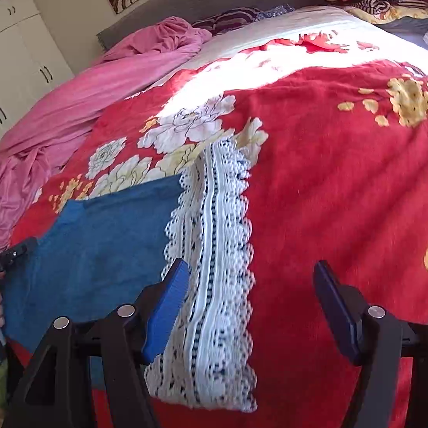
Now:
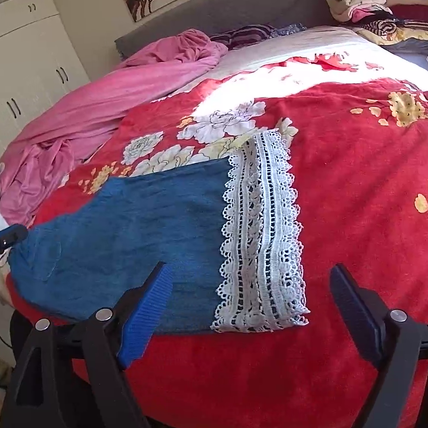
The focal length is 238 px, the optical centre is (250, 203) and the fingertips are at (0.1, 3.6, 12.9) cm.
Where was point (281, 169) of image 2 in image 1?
[229, 194]
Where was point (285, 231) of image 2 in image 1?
[225, 294]
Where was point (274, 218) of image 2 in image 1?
[214, 271]
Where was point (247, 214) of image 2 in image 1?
[188, 258]
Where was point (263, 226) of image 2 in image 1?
[199, 283]
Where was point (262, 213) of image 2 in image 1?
[200, 263]
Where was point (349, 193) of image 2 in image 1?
[328, 242]
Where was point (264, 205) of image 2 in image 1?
[204, 250]
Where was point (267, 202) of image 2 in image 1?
[207, 245]
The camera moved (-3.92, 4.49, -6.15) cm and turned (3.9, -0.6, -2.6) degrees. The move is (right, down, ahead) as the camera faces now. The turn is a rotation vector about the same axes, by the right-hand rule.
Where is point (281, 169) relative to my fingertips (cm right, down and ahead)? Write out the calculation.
Match in image 1: (229, 194)
Lens distortion: small
Corrected for the turn = (229, 194) rotated by (-3.9, 0.6, 2.6) degrees = (232, 209)
Disparity in x = 232 − 281 = -49 px
Pixels from centre = 232 − 250 = -18 px
Depth = (focal length × move right − pixels from centre × move ahead) ÷ disparity = (238 × (-3.92) − (-18) × (-6.15)) ÷ (-49) = (-932.96 − 110.7) ÷ (-49) = -1043.66 ÷ (-49) = 21.3 cm
Right of the camera = (x − centre x) × depth ÷ focal length = (281 − 250) × 21.3 ÷ 238 = 2.8 cm
Down from the camera = (y − centre y) × depth ÷ focal length = (169 − 203) × 21.3 ÷ 238 = -3.0 cm
Offset = (right, down, depth) − fingertips = (2.8, -3.0, 21.3) − (0.1, 3.6, 12.9) = (2.7, -6.6, 8.4) cm
Is that point where the fingertips would close? no
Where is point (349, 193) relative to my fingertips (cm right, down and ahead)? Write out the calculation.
Match in image 1: (328, 242)
Lens distortion: small
Corrected for the turn = (328, 242) rotated by (-3.9, 0.6, 2.6) degrees = (330, 263)
Disparity in y = 263 − 193 = 70 px
Pixels from centre = 263 − 203 = 60 px
Depth = (focal length × move down − pixels from centre × move ahead) ÷ disparity = (238 × 4.49 − 60 × (-6.15)) ÷ 70 = (1068.62 − (-369)) ÷ 70 = 1437.62 ÷ 70 = 20.5 cm
Right of the camera ≈ 9.0 cm
Down from the camera ≈ -1.0 cm
Offset = (right, down, depth) − fingertips = (9.0, -1.0, 20.5) − (0.1, 3.6, 12.9) = (8.9, -4.6, 7.6) cm
Is that point where the fingertips would close? no
